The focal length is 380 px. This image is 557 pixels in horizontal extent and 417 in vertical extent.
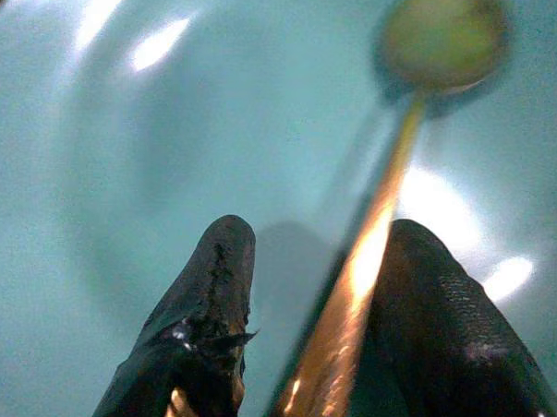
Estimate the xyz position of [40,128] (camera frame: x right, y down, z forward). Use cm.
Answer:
(-8.0, -2.7, 12.6)

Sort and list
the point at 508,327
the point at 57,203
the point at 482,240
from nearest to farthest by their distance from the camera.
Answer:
the point at 508,327, the point at 482,240, the point at 57,203

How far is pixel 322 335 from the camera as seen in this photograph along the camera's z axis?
81 mm

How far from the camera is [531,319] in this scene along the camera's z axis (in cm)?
8.3

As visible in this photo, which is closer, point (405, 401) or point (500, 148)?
point (405, 401)

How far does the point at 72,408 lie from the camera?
0.320 ft

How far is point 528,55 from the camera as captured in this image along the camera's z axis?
102 mm

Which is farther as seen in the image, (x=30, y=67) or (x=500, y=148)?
(x=30, y=67)

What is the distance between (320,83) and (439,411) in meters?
0.10

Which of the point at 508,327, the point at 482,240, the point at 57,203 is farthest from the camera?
the point at 57,203

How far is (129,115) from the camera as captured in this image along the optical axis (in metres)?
0.13

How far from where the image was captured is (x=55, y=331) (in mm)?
106

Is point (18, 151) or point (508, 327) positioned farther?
point (18, 151)

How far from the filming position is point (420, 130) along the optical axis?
10.9 cm

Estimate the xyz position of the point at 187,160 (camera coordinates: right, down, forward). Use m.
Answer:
(-0.030, -0.016, 0.123)

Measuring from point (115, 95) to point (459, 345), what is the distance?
0.424ft

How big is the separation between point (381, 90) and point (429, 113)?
16 millimetres

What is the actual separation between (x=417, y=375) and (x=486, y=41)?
0.09 meters

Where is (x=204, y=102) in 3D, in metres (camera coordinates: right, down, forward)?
(-0.025, -0.036, 0.129)

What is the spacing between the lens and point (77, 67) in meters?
0.13

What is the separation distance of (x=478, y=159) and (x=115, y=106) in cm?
12.0

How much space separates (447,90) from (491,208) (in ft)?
0.12

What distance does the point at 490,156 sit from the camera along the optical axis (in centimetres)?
10.3
